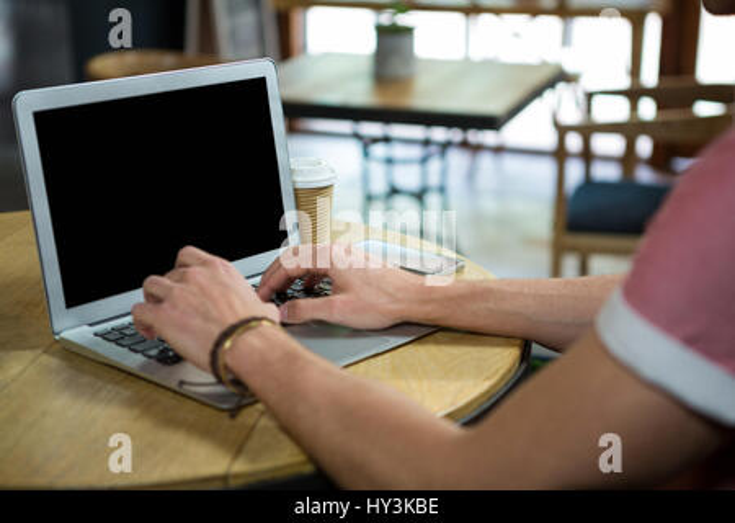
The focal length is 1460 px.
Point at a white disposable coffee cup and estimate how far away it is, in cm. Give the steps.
Position in the image: (314, 198)
Opposite edges: (311, 157), (317, 242)
Apparent size = sqrt((317 - 311)**2 + (242 - 157)**2) = 85 px
Actual size ~ 11.3 cm
Depth = focal length * actual size / apparent size = 1460 * 11.3 / 85 = 194.1 cm
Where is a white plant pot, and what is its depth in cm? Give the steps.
Position in the image: (394, 54)
Opposite edges: (392, 79), (394, 30)
Apparent size = sqrt((394 - 392)**2 + (79 - 30)**2) = 49 px
Actual size ~ 12.2 cm
Depth = focal length * actual size / apparent size = 1460 * 12.2 / 49 = 363.5 cm
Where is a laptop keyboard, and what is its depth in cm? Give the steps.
Position in the image: (167, 352)
Opposite edges: (95, 335), (330, 286)
Apparent size = sqrt((330 - 95)**2 + (335 - 286)**2) = 240 px
Actual size ~ 27.8 cm
Depth = focal length * actual size / apparent size = 1460 * 27.8 / 240 = 169.1 cm
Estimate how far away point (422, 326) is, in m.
1.771
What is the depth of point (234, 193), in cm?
184.8
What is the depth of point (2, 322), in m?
1.790
